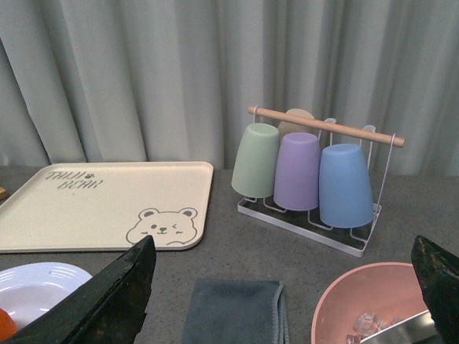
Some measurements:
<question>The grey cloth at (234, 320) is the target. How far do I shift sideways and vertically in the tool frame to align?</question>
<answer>2.9 centimetres to the left, 26.8 centimetres down.</answer>
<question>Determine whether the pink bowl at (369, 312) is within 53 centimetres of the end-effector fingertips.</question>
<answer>Yes.</answer>
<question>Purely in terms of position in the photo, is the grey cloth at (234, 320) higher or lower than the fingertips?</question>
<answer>Lower.</answer>
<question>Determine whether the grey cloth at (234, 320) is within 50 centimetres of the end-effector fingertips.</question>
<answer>Yes.</answer>
